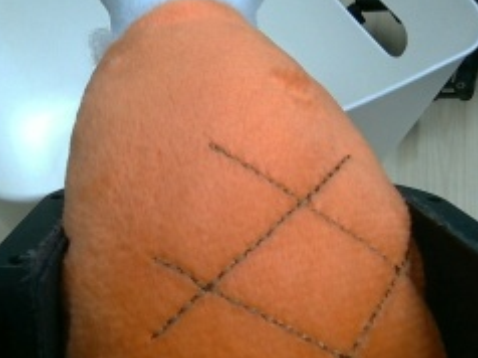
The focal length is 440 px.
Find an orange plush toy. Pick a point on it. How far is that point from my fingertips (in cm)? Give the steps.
Where the fingertips would meet: at (238, 214), depth ≈ 11.4 cm
Orange plush toy: at (252, 320), depth ≈ 6.4 cm
Forward = object depth - fingertip depth = 6.4 - 11.4 = -5.0 cm
Right of the fingertips ≈ -0.2 cm
Down from the fingertips ≈ 1.2 cm
Straight-line distance = √(forward² + right² + down²) = √((-5.0)² + (-0.2)² + 1.2²) = 5.1 cm
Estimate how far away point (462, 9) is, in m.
0.223
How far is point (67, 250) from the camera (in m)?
0.076
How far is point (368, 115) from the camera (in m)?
0.195
